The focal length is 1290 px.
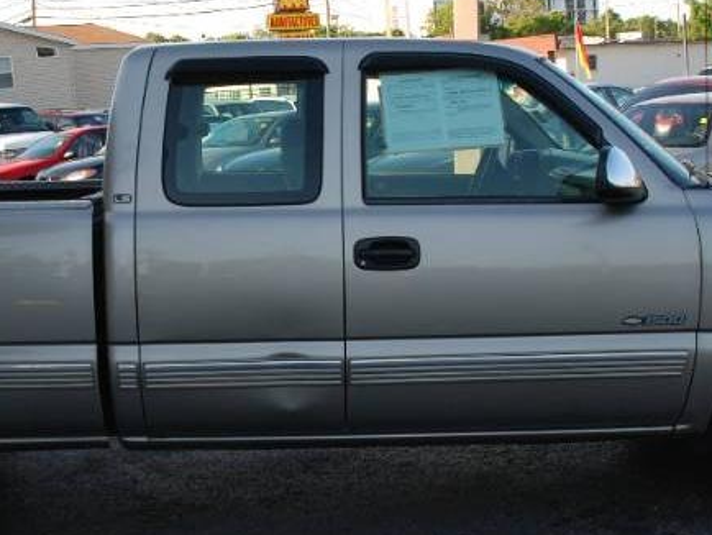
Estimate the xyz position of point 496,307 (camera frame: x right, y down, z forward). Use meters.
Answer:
(0.51, 0.15, 4.84)

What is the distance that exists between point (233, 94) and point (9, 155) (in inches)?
856

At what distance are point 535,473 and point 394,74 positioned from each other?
6.67ft

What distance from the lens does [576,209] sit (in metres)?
4.90

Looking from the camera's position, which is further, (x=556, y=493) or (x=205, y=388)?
(x=556, y=493)

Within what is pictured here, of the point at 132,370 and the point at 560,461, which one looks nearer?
the point at 132,370

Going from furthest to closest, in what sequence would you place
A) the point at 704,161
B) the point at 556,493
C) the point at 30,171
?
the point at 30,171 → the point at 704,161 → the point at 556,493

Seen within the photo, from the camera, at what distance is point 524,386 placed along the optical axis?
4914 mm

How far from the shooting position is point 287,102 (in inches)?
196

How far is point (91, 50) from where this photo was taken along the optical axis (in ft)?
143

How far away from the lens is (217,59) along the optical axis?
4.95 m

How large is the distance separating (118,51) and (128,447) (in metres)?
41.1

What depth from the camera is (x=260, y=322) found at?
476cm

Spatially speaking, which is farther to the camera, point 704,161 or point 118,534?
point 704,161

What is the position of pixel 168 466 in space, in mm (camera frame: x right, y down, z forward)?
(-908, 962, 6180)

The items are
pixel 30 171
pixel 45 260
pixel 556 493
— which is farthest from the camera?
pixel 30 171

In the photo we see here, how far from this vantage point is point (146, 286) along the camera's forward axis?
4713 mm

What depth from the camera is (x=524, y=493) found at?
5.66 metres

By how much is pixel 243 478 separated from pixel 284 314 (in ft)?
4.82

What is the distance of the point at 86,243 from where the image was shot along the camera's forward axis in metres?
4.69

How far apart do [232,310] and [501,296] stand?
100 cm

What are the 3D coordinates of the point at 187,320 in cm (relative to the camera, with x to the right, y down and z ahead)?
(-62, 20, 474)

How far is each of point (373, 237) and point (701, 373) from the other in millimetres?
1362
